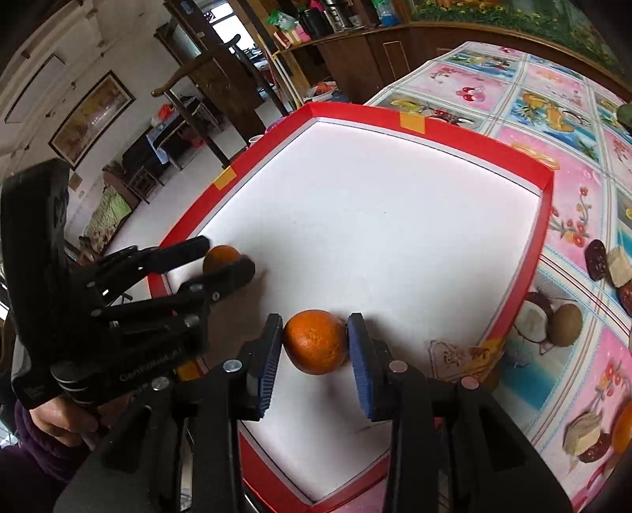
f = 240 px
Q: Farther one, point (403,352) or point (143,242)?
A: Point (143,242).
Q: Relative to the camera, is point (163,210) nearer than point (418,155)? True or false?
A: False.
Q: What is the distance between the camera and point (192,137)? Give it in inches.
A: 122.0 inches.
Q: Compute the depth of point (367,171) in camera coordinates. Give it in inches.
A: 7.3 inches.
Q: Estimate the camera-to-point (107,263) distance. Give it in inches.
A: 5.3 inches.
